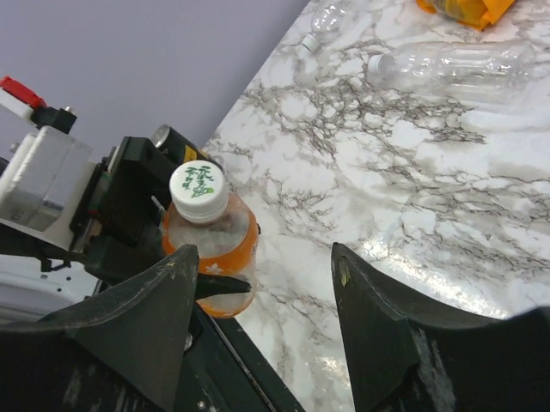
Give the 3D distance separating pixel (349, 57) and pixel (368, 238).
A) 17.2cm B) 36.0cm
B) 36.0cm
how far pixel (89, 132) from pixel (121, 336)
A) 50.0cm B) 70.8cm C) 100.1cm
B) 70.8cm
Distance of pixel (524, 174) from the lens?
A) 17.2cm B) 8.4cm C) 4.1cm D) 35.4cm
D) 35.4cm
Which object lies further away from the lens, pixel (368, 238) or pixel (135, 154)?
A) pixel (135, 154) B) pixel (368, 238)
B) pixel (368, 238)
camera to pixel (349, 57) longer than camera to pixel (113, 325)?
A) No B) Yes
B) Yes
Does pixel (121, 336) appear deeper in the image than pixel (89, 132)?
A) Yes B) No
B) No
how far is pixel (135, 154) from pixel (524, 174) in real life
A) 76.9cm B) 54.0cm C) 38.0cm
C) 38.0cm
